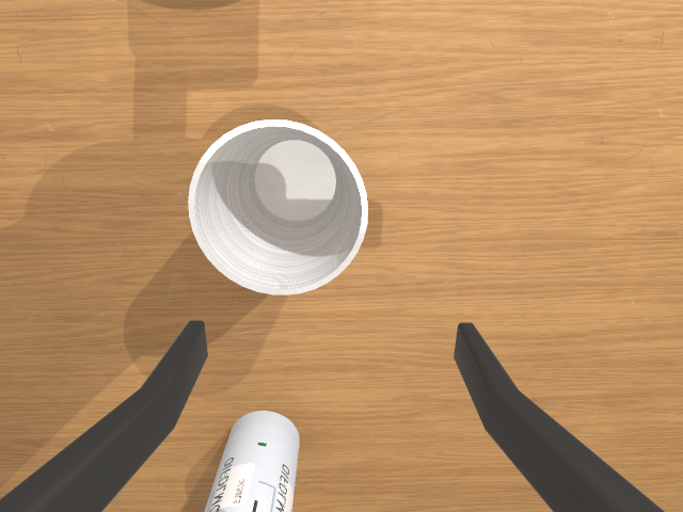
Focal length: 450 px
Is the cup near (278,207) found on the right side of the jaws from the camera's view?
no
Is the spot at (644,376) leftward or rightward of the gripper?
Right for the spot at (644,376).
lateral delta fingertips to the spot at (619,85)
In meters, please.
It comes to 0.178 m to the right.
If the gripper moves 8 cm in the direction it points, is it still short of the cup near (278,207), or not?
yes
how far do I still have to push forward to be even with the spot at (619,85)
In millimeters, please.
196 mm more.
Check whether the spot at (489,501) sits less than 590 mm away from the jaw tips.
yes
